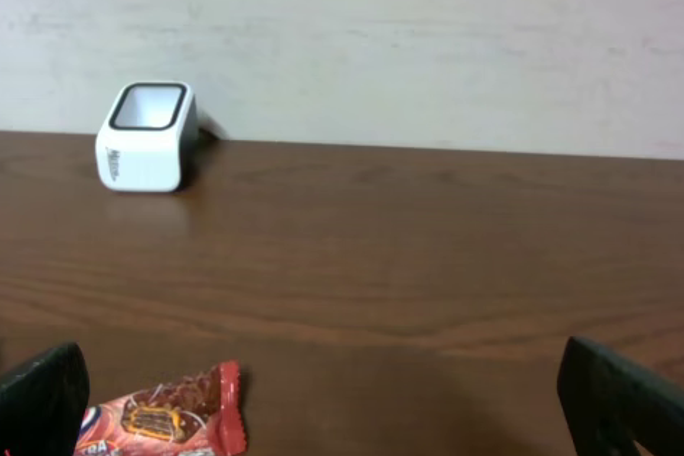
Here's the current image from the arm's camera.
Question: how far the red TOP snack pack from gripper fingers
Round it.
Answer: 18 centimetres

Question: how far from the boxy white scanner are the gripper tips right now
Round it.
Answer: 43 centimetres

